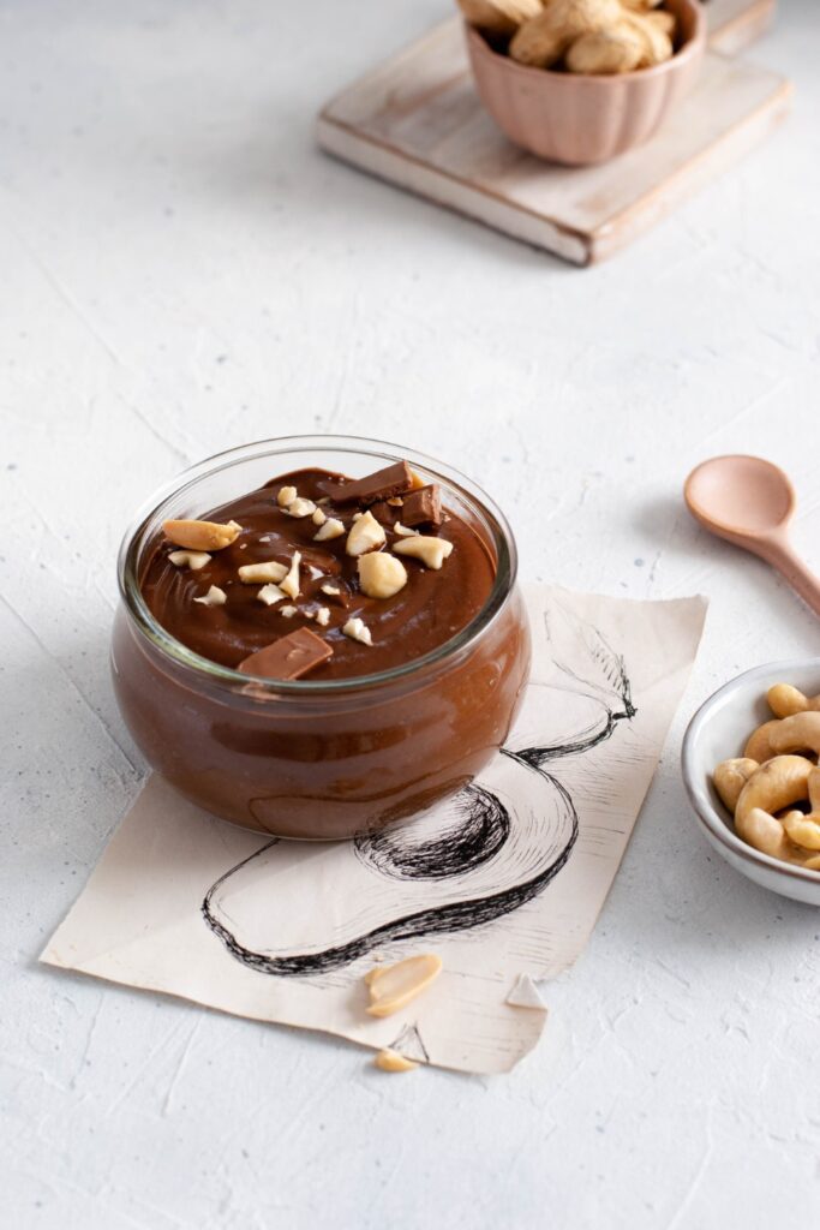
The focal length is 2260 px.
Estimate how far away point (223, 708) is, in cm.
46.2
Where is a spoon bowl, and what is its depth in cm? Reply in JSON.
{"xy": [740, 496], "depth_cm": 57.0}
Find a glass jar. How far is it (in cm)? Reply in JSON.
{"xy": [318, 720], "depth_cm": 45.7}
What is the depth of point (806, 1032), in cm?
45.6
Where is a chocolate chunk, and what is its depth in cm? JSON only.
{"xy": [288, 656], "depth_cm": 46.0}
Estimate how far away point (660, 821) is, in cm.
49.6
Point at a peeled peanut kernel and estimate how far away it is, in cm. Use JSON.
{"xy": [202, 533], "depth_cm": 48.8}
